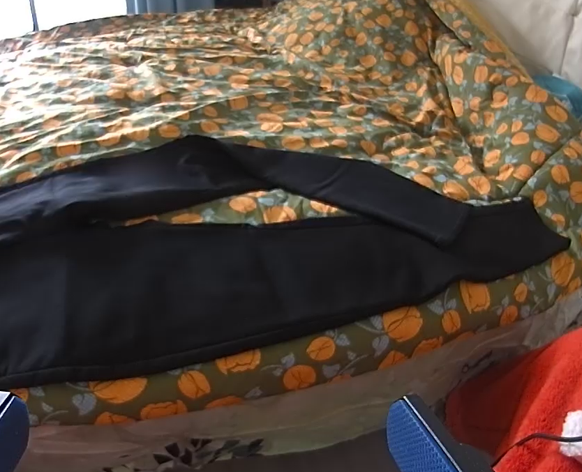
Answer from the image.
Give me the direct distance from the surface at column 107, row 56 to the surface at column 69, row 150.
63.2cm
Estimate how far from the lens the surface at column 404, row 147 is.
82.2cm
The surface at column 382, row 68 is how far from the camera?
112.4cm
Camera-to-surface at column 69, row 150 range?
67.4cm
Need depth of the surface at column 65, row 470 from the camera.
42.9cm
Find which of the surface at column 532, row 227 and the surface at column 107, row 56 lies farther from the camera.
The surface at column 107, row 56
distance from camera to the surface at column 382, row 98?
100.6cm
